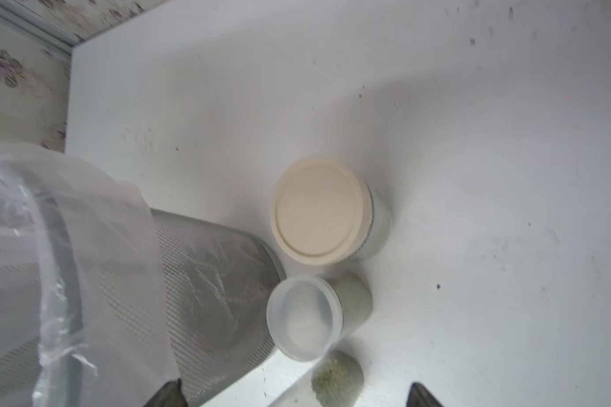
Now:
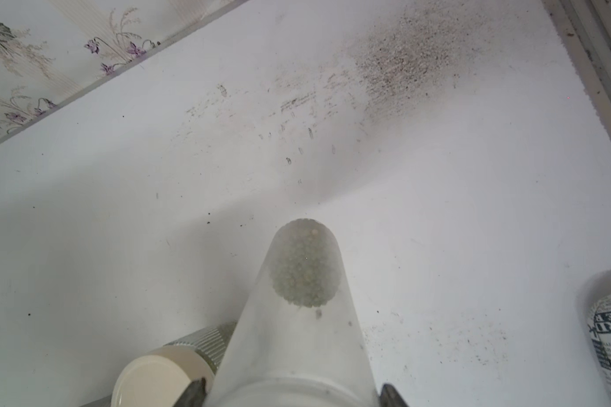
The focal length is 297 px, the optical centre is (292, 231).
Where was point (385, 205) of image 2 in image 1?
[583, 109]
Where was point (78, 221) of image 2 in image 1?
[234, 74]
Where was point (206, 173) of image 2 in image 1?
[371, 44]
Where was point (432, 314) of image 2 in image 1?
[603, 242]
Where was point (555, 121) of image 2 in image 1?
out of view
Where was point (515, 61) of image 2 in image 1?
out of view
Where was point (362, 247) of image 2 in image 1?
[534, 151]
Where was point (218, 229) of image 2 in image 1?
[368, 104]
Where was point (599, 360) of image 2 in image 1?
out of view
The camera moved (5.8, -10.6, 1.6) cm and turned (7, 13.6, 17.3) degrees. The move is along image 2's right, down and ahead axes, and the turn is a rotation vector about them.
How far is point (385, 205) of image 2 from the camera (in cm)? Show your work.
In image 1: (583, 109)
Lens distortion: small, but non-square pixels can throw off triangulation
Depth ~ 32.5 cm
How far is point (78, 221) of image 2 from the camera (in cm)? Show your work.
In image 1: (234, 74)
Lens distortion: small, but non-square pixels can throw off triangulation
Depth ~ 43.2 cm
